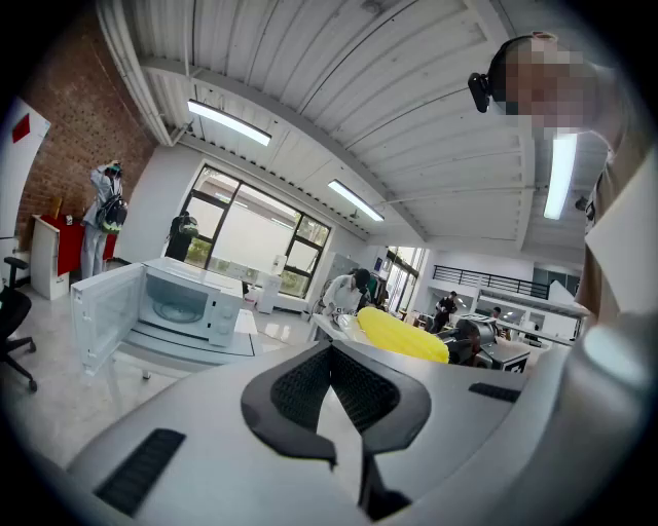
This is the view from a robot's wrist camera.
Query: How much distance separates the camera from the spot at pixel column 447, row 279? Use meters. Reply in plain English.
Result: The camera is separated from the spot at pixel column 447, row 279 by 5.66m.
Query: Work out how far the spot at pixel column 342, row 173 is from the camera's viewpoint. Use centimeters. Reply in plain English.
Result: In camera coordinates, the spot at pixel column 342, row 173 has a depth of 235cm.
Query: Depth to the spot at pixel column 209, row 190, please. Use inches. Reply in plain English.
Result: The spot at pixel column 209, row 190 appears at a camera distance of 109in.
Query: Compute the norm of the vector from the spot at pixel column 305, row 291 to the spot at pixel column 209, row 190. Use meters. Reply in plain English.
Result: The distance separating the spot at pixel column 305, row 291 and the spot at pixel column 209, row 190 is roughly 3.53m.
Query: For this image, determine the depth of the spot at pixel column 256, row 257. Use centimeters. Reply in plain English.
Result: The estimated depth of the spot at pixel column 256, row 257 from the camera is 356cm.
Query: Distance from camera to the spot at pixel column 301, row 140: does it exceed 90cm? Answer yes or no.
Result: Yes.
